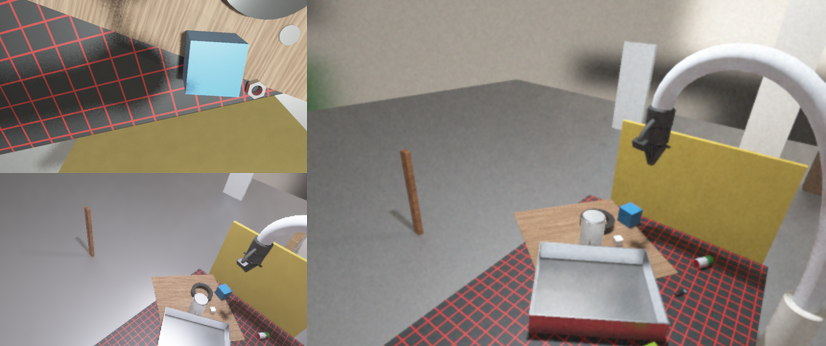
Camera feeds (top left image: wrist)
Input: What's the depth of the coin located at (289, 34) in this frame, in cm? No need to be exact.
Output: 29 centimetres.
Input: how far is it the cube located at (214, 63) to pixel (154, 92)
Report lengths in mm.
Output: 98 millimetres.
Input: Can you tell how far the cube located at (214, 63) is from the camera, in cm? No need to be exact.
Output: 25 centimetres.
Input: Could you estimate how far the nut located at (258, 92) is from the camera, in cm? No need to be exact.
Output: 31 centimetres.
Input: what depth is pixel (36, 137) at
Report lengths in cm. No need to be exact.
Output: 36 centimetres.
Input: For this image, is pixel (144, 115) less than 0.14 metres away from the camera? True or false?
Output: False.
